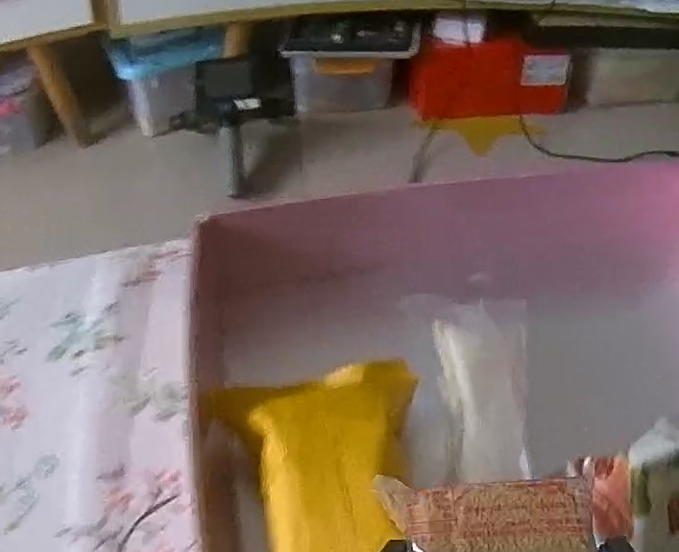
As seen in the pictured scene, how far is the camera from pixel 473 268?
0.324 meters

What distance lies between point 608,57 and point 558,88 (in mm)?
99

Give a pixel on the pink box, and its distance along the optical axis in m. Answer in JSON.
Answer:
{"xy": [453, 228], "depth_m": 0.316}

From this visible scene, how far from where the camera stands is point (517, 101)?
3.412 feet

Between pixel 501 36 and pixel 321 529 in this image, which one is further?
pixel 501 36

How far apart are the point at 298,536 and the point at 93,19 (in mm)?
865

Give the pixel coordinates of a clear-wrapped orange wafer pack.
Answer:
[500,551]

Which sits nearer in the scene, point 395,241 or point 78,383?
point 78,383

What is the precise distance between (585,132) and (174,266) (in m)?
0.853

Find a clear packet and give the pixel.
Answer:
[476,382]

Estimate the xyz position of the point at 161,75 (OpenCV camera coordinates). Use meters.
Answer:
(-0.261, -0.285, 0.976)

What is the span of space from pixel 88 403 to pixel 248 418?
0.090m

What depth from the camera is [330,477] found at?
200mm

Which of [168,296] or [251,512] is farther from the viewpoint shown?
[168,296]

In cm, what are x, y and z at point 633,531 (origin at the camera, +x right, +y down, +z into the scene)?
(8.0, 7.0, 17.7)

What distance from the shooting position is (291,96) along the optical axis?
1.053m

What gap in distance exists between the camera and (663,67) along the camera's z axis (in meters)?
1.056

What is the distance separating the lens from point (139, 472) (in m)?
0.257

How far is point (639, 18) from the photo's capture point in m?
0.938

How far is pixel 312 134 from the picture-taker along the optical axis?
3.385 feet
